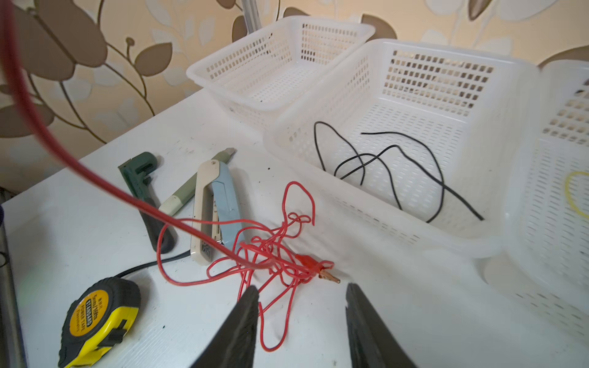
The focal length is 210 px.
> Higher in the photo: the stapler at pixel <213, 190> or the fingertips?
the stapler at pixel <213, 190>
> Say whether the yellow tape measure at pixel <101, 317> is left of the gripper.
yes
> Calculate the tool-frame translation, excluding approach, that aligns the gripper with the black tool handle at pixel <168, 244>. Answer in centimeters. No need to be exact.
left by 19 cm, then down by 12 cm
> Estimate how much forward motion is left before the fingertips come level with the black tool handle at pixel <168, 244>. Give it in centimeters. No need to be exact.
16 cm
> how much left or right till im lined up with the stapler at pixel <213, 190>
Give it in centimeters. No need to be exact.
left by 13 cm
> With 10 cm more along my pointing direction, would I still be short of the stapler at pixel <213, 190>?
yes
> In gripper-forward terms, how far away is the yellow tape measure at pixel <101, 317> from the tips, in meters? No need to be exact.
0.08 m
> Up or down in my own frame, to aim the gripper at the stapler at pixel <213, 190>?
down
